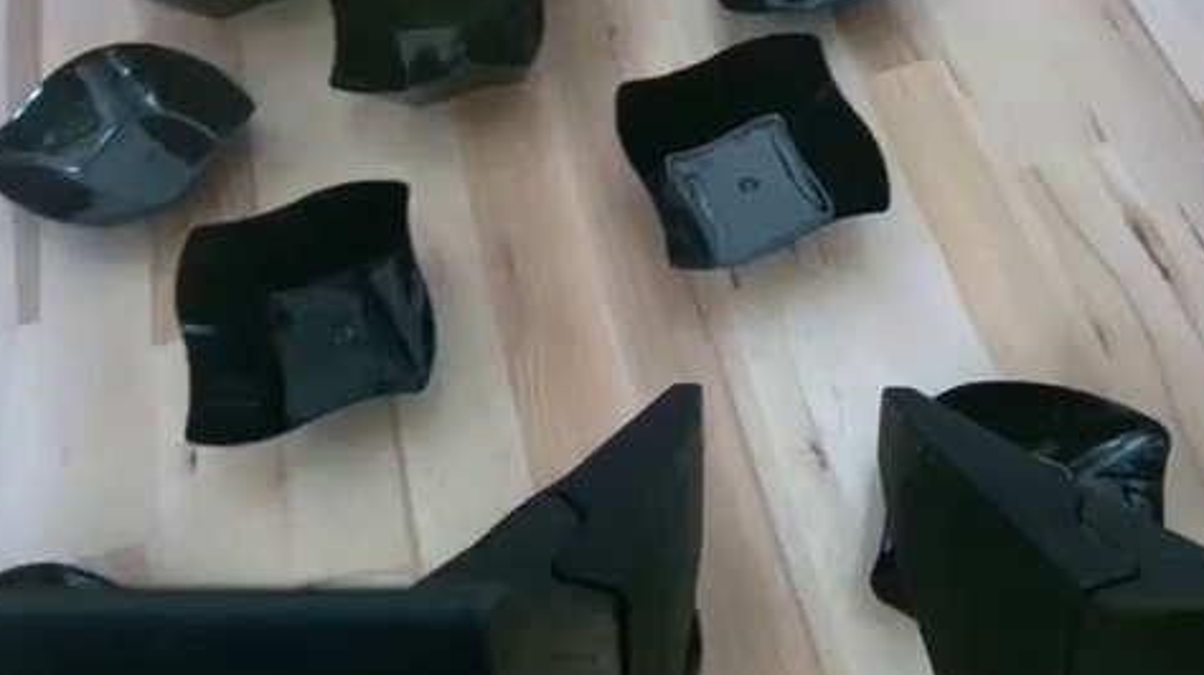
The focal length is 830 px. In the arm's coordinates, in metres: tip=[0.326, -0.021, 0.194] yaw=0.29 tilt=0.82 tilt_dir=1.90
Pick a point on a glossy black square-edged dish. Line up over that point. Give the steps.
Glossy black square-edged dish: at (750, 145)
Spot straight below the gripper: (767, 583)
Error right in the image ≈ -0.002 m
Error up in the image ≈ 0.172 m
Image right, in the arm's axes = (cos(yaw), sin(yaw)) = (cos(0.29), sin(0.29)) = (0.958, 0.286)
Image up, in the arm's axes = (-sin(yaw), cos(yaw)) = (-0.286, 0.958)
Move = error right × image right + error up × image up = -0.002 × (0.958, 0.286) + 0.172 × (-0.286, 0.958) = (-0.051, 0.164) m
Target = tip + move = (0.326, -0.021) + (-0.051, 0.164) = (0.275, 0.143) m
Length of the move = √((-0.051)² + 0.164²) = 0.172 m
Already lined up (within 0.02 m)? 0.172 ≥ 0.02, so no
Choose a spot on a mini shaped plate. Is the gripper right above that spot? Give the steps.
Mini shaped plate: at (100, 150)
Spot straight below the gripper: (767, 583)
Error right in the image ≈ -0.267 m
Error up in the image ≈ 0.162 m
Image right, in the arm's axes = (cos(yaw), sin(yaw)) = (cos(0.29), sin(0.29)) = (0.958, 0.286)
Image up, in the arm's axes = (-sin(yaw), cos(yaw)) = (-0.286, 0.958)
Move = error right × image right + error up × image up = -0.267 × (0.958, 0.286) + 0.162 × (-0.286, 0.958) = (-0.302, 0.079) m
Target = tip + move = (0.326, -0.021) + (-0.302, 0.079) = (0.024, 0.058) m
Length of the move = √((-0.302)² + 0.079²) = 0.312 m
Lined up (within 0.02 m)? 0.312 ≥ 0.02, so no
